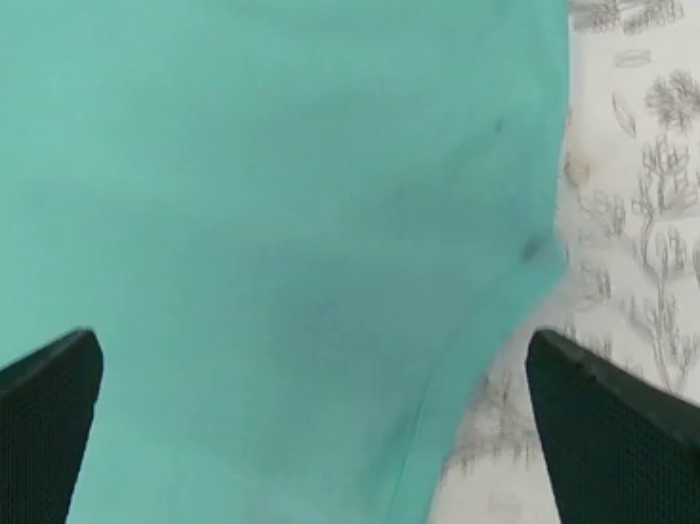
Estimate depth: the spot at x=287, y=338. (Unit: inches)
10.7 in
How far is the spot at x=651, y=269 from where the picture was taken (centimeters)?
25.2 cm
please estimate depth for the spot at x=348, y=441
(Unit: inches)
10.7 in
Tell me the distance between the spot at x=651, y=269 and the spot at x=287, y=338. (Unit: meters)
0.127 m
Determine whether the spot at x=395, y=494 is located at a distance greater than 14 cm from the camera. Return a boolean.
True
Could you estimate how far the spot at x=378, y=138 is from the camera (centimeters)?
25.9 cm
